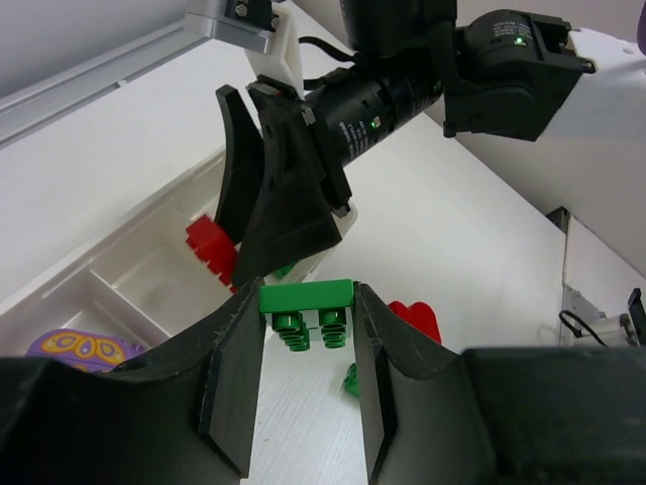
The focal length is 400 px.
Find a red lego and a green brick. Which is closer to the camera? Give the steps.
Red lego: pixel (207, 239), depth ~ 26.6 cm
Green brick: pixel (317, 295), depth ~ 13.2 cm
Depths: 13.2 < 26.6
Answer: green brick
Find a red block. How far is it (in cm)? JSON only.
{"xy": [420, 315], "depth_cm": 45.4}
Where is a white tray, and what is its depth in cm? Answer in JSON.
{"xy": [135, 285], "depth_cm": 36.3}
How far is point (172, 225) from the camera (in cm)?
36.5
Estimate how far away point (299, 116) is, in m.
0.218
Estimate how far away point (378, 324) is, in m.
0.100
